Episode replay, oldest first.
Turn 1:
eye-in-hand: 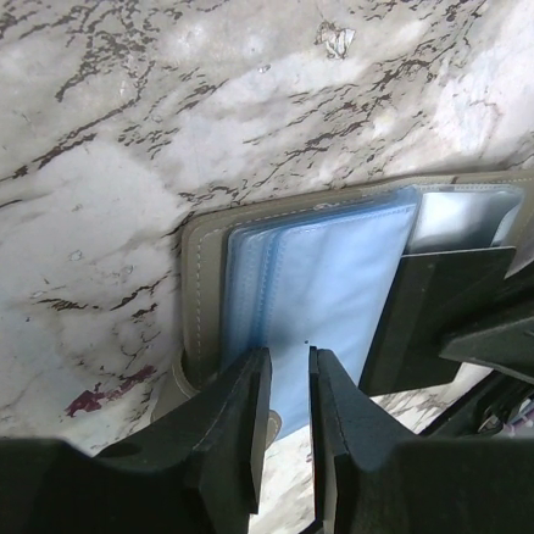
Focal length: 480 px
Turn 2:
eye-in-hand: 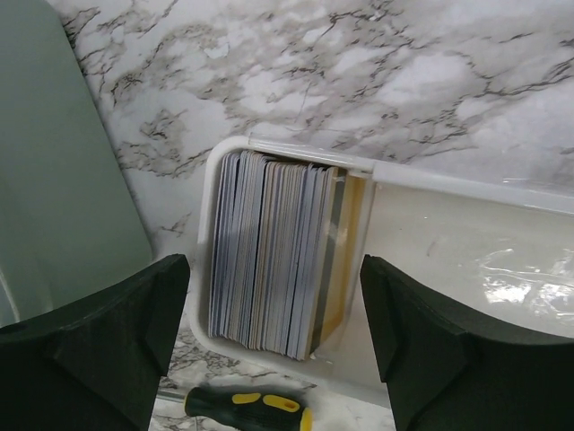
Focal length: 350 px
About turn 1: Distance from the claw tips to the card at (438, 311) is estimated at 79 mm.
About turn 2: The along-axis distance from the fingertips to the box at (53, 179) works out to 43 mm.
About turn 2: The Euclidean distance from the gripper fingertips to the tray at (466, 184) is 80 mm.
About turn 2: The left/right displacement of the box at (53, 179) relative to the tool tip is 108 mm to the left.
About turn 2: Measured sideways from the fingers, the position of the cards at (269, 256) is 2 mm to the left.
